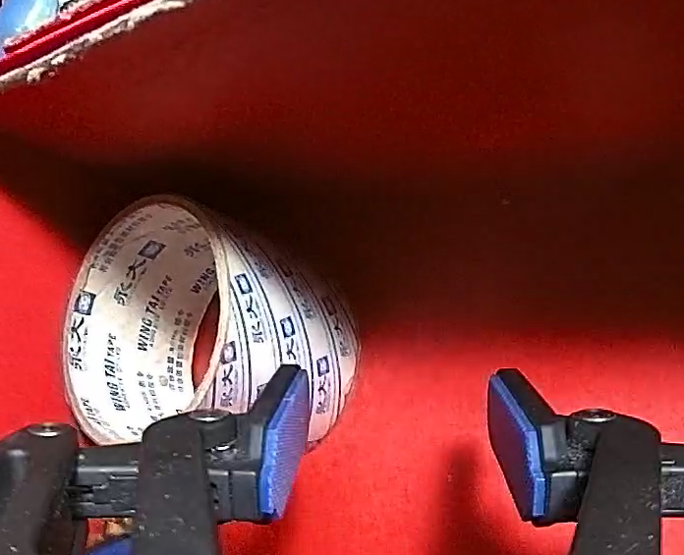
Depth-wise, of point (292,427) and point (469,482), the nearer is point (292,427).
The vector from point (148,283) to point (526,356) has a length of 14cm.
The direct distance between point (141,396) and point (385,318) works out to 9cm.
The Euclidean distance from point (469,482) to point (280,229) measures 11cm.
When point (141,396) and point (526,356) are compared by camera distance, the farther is point (141,396).
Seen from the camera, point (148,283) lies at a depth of 26cm.
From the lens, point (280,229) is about 26cm away.
